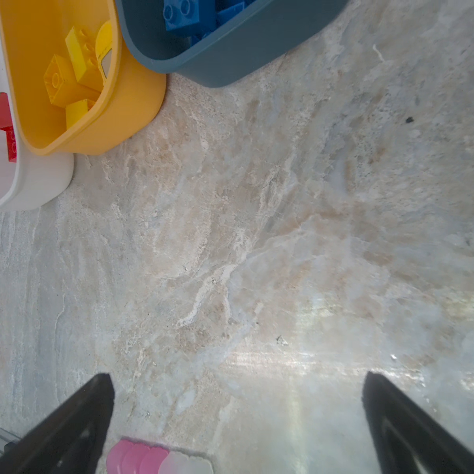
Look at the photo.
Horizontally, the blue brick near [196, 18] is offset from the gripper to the left.
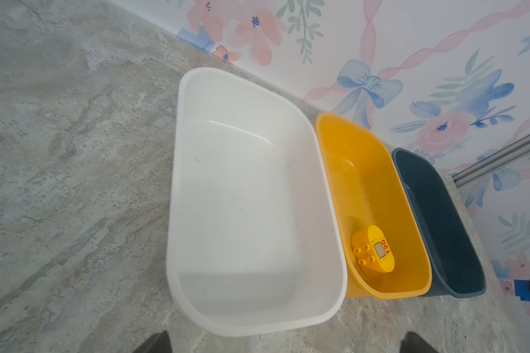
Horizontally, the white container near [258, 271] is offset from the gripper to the left.
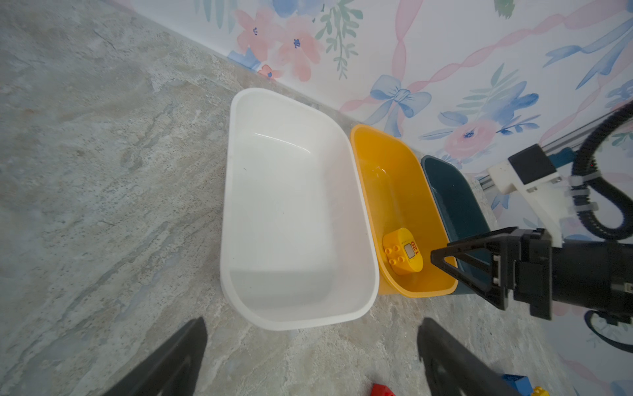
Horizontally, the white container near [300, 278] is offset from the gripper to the left.
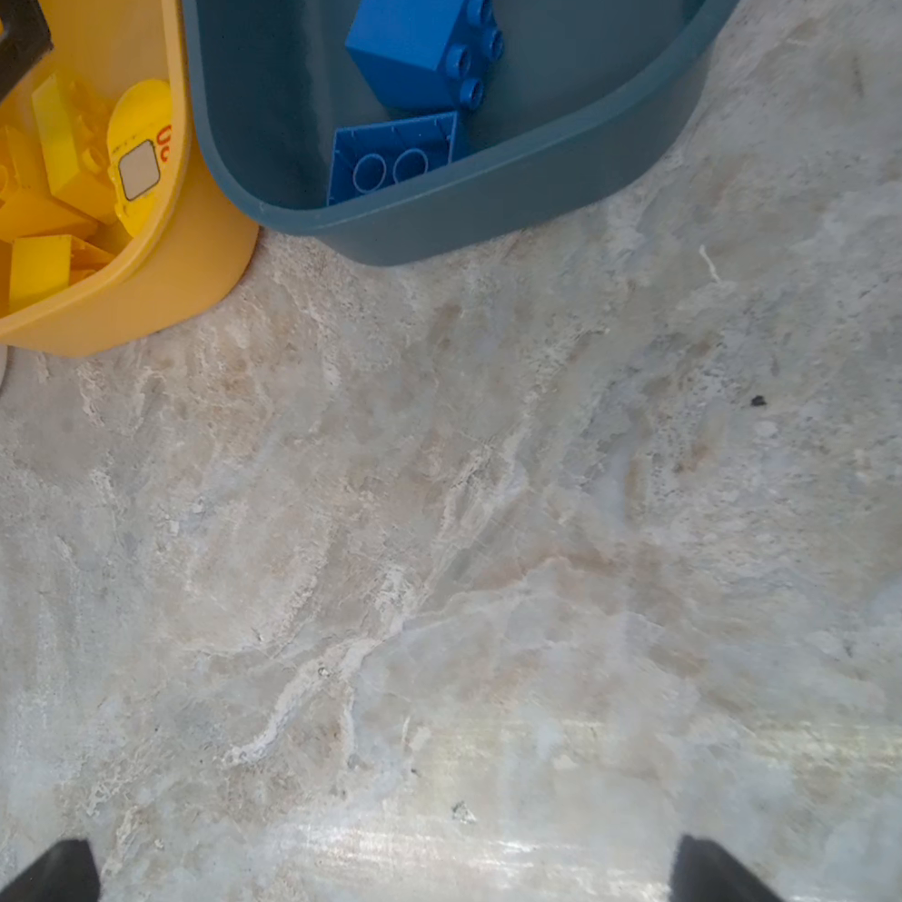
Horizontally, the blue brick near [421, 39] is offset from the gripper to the right.
